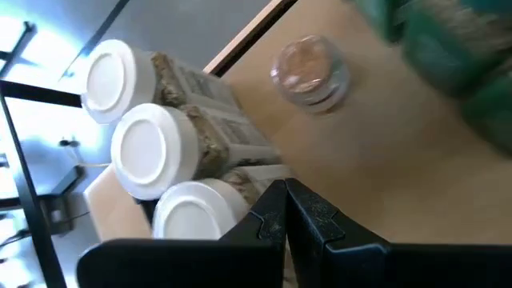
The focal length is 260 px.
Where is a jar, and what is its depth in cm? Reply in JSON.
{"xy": [310, 75], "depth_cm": 13.6}
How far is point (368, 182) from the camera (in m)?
0.174
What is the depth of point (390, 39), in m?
0.160
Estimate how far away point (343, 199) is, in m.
0.181
